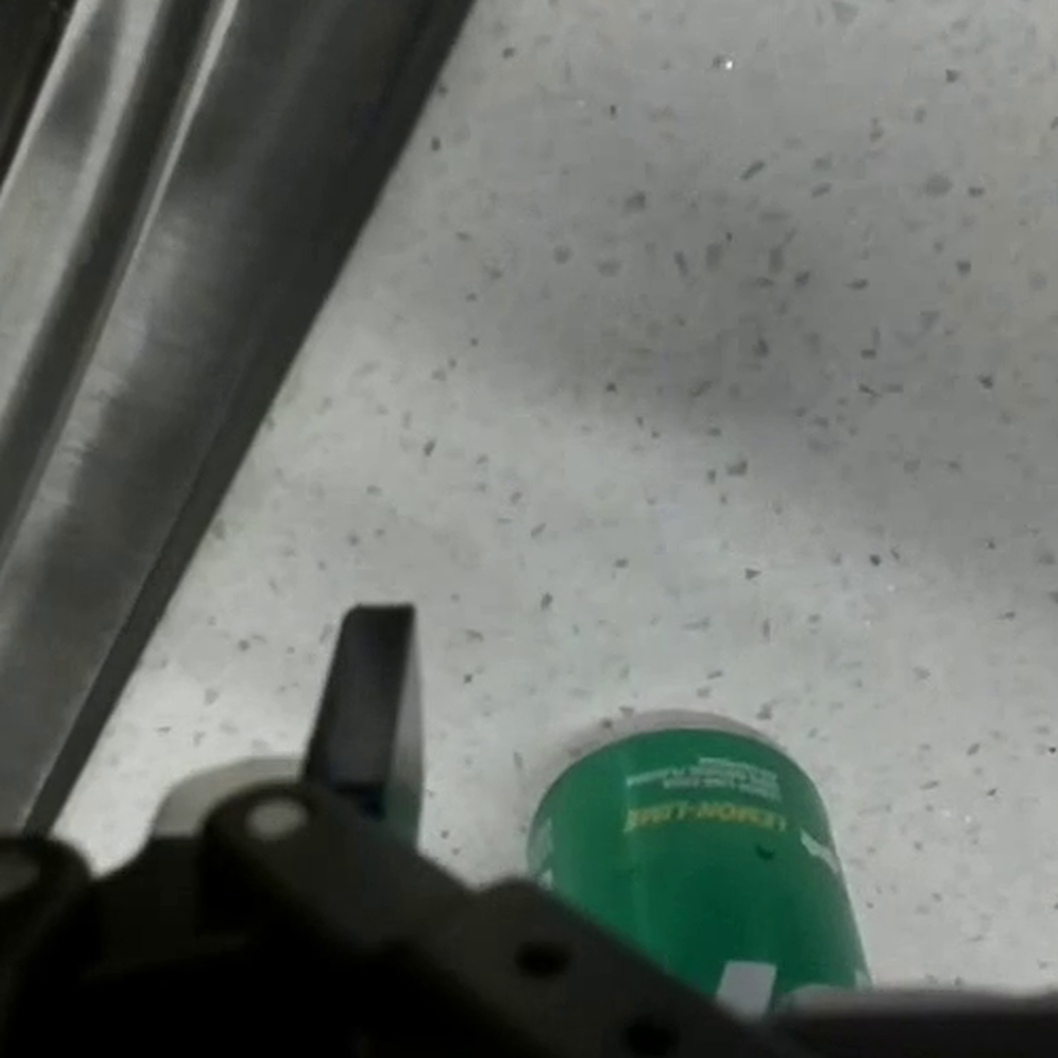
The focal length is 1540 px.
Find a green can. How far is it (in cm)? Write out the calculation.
Position in the image: (676, 826)
Edges: (576, 760), (862, 953)
Span in the image = sqrt((862 - 576)**2 + (953 - 760)**2) = 345 px
Actual span ~ 6.1 cm
Depth = focal length * actual span / span in the image = 1540 * 6.1 / 345 = 27.2 cm
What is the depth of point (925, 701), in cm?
28.4
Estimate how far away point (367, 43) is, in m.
0.221
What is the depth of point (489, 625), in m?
0.273
